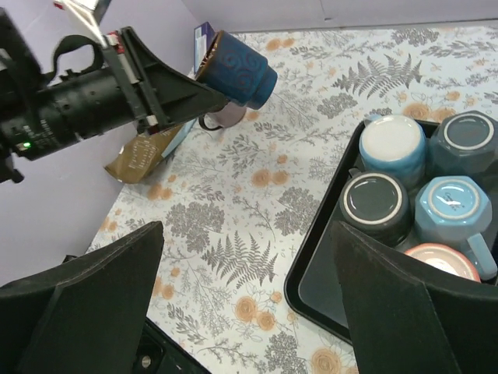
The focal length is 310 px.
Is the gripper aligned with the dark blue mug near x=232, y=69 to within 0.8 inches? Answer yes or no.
No.
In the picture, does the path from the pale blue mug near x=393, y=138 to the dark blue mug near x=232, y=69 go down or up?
up
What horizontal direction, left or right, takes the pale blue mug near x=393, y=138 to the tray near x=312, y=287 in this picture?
left
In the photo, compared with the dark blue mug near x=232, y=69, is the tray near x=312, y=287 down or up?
down
